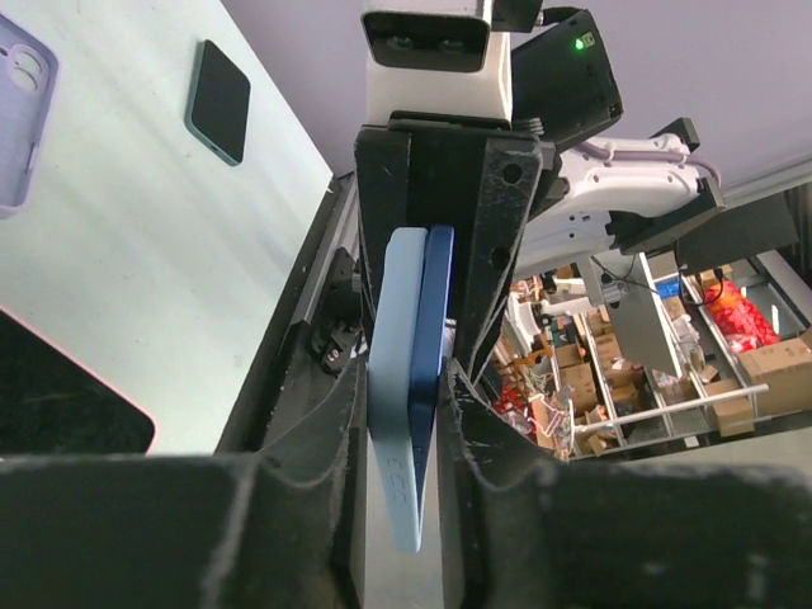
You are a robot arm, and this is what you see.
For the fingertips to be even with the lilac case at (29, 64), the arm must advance 27.4 cm.
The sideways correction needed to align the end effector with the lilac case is 26.6 cm left.
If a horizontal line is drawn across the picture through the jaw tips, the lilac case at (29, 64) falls above it.
